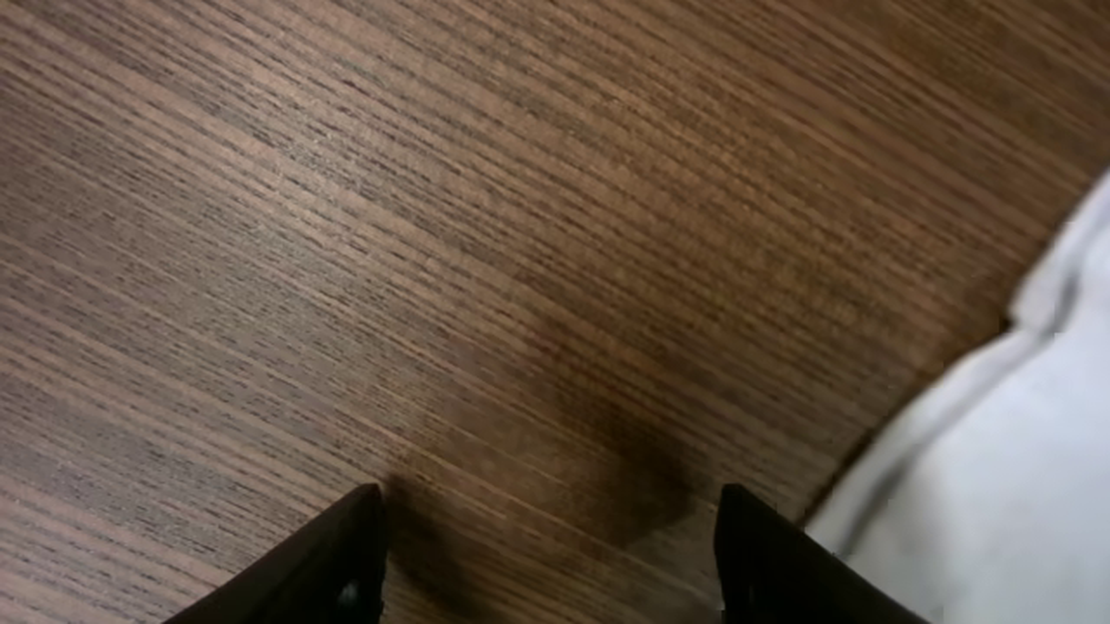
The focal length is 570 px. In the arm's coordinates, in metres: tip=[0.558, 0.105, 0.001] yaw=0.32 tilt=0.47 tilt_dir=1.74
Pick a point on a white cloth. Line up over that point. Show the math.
White cloth: at (965, 513)
Going straight down, the gripper lands at: (547, 498)
Offset right in the picture ≈ 0.081 m
Offset up in the picture ≈ -0.005 m
Picture right, in the arm's axes = (cos(yaw), sin(yaw)) = (cos(0.32), sin(0.32)) = (0.949, 0.315)
Picture up, in the arm's axes = (-sin(yaw), cos(yaw)) = (-0.315, 0.949)
Move = offset right × picture right + offset up × picture up = 0.081 × (0.949, 0.315) + (-0.005) × (-0.315, 0.949) = (0.078, 0.021) m
Target = tip + move = (0.558, 0.105) + (0.078, 0.021) = (0.636, 0.126) m
Distance to move = √(0.078² + 0.021²) = 0.081 m
Lined up to begin with (within 0.02 m)? 0.081 ≥ 0.02, so no
